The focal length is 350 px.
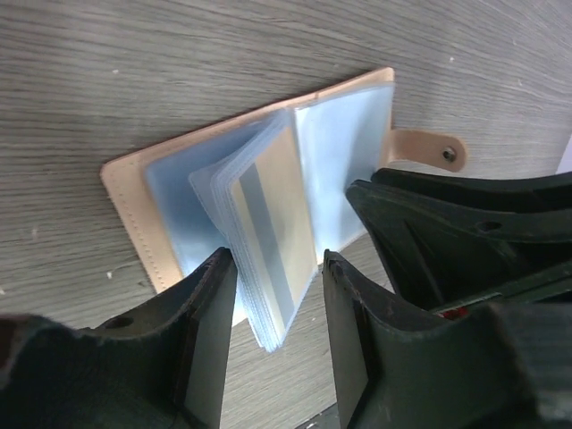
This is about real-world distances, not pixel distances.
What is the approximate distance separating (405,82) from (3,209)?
0.698 feet

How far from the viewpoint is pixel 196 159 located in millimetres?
144

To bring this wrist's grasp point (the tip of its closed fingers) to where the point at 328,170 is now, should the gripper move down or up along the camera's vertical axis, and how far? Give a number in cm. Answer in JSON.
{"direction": "up", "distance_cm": 4.3}

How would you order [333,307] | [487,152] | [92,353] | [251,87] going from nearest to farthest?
[92,353], [333,307], [251,87], [487,152]

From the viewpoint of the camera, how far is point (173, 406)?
0.067 meters

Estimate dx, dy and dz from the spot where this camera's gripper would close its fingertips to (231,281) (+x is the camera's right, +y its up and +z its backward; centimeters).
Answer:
(-1.7, -0.6, 1.7)

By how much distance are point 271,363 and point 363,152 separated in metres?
0.147

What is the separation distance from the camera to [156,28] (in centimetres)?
12.2

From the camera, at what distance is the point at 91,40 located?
112mm

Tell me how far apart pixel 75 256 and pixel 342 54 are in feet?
0.504

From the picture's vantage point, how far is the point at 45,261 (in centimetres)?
12.5

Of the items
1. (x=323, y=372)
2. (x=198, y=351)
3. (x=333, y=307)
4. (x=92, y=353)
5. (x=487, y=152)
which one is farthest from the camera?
(x=487, y=152)

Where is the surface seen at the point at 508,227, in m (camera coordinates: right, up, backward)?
(0.089, -0.004, -0.140)

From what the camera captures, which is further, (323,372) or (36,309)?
(323,372)

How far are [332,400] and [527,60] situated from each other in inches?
13.86

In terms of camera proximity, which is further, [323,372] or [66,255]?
[323,372]

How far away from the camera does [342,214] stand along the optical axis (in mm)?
211

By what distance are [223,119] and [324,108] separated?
0.052m

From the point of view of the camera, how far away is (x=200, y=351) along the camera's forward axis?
0.276ft

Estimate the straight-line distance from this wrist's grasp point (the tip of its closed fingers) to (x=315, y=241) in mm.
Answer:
57

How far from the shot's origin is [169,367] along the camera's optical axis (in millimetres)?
62

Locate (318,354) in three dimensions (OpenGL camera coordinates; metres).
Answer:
(0.024, -0.103, -0.263)

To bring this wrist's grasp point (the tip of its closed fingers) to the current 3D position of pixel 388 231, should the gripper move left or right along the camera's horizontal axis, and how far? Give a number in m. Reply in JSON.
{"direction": "right", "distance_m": 0.059}

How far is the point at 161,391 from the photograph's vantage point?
6.0 centimetres

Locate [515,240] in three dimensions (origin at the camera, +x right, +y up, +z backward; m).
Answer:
(0.089, -0.009, -0.135)

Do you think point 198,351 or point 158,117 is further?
point 158,117

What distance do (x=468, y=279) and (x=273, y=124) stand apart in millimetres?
117
